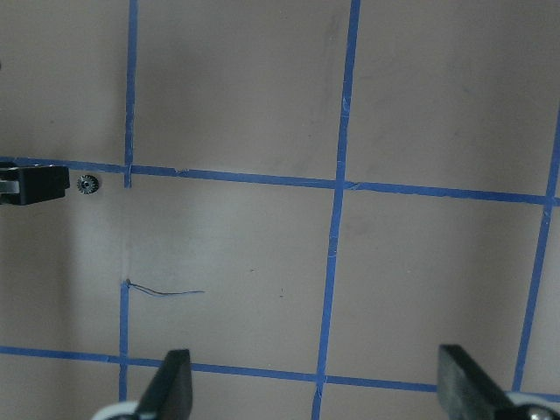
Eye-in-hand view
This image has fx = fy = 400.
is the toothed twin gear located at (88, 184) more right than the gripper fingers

No

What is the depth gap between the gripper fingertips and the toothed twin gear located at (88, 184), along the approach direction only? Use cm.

Roughly 32.3 cm ahead of the tips.

